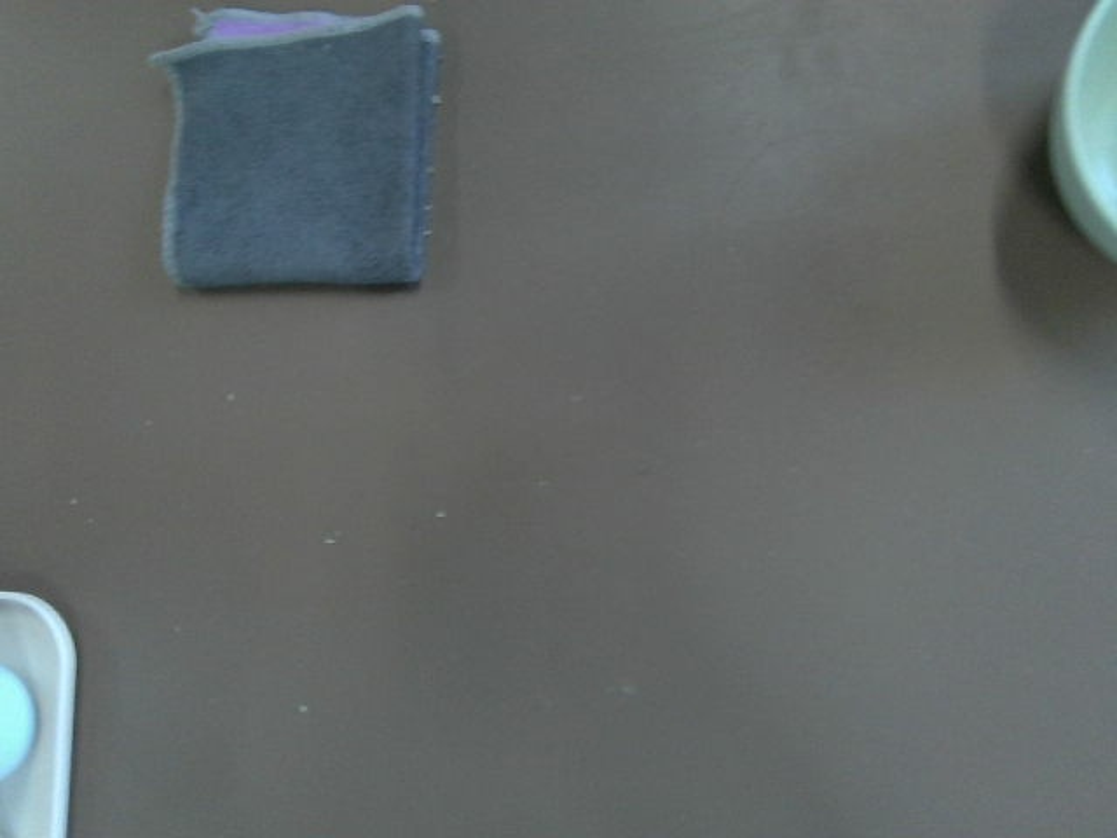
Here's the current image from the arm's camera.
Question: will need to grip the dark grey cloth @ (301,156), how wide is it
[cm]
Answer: About 12.6 centimeters, judging by the image.

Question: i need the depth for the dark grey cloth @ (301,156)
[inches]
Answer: It's roughly 14.7 inches from the lens.

